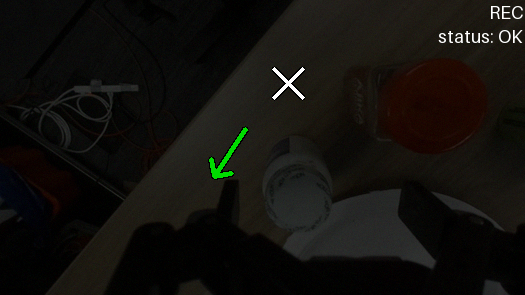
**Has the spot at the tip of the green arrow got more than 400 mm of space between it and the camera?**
no

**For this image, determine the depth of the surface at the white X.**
approx. 240 mm

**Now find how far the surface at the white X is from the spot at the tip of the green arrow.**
approx. 102 mm

